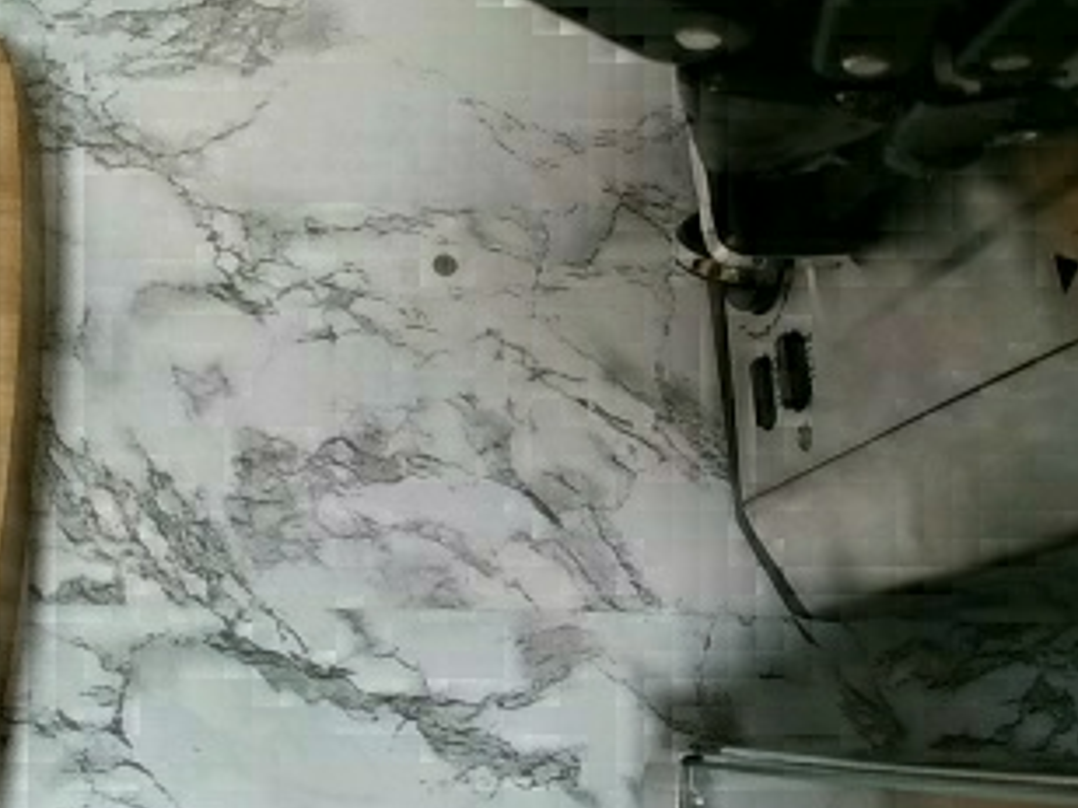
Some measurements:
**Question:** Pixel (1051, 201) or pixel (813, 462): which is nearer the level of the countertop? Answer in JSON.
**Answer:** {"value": "pixel (813, 462)"}

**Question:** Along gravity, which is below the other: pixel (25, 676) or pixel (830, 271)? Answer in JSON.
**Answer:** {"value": "pixel (25, 676)"}

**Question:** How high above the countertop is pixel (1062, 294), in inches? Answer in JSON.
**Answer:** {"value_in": 5}

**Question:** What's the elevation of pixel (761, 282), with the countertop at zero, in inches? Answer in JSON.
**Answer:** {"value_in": 2}

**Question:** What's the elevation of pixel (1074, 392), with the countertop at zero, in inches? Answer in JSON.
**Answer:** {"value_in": 5}

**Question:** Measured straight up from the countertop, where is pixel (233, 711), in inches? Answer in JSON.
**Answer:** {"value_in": 0}

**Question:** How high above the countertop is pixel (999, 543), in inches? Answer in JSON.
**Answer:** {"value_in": 4}

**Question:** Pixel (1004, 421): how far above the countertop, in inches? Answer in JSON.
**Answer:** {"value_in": 5}

